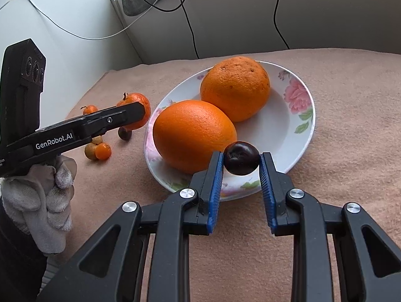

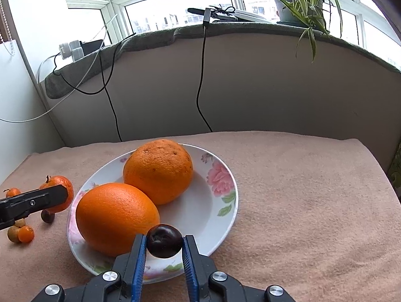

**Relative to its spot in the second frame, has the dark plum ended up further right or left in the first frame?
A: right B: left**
A

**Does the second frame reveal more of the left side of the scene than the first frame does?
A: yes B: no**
B

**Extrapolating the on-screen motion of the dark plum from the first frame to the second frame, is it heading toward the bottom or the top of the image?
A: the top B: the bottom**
B

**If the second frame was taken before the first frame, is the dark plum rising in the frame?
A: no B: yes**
B

